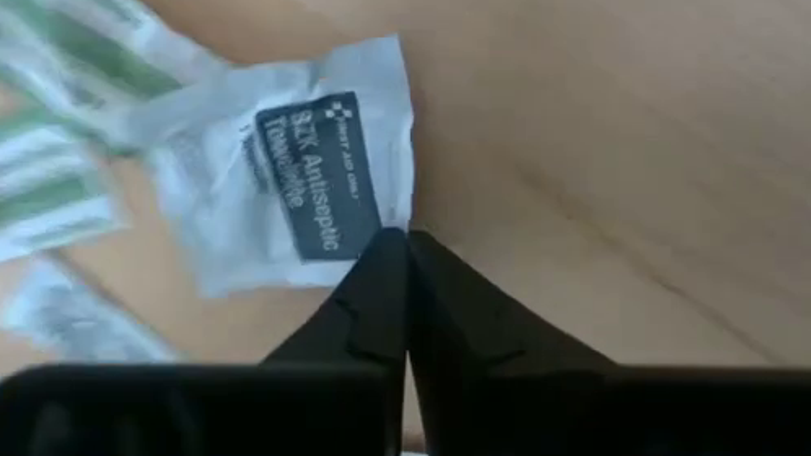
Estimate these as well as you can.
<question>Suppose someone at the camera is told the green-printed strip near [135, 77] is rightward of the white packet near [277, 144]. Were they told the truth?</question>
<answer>No.</answer>
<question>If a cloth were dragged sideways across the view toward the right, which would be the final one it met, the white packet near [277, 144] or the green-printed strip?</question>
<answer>The white packet.</answer>
